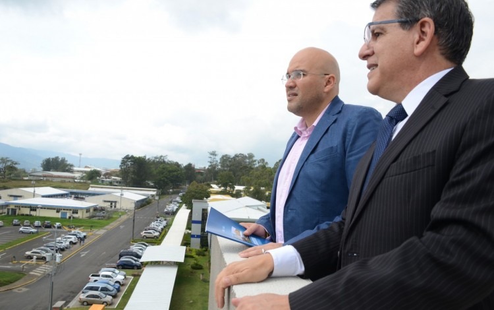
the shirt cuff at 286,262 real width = 0.09 m.
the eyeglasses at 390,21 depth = 1.03 m.
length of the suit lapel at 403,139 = 0.36 m.
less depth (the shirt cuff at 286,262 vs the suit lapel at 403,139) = The suit lapel.
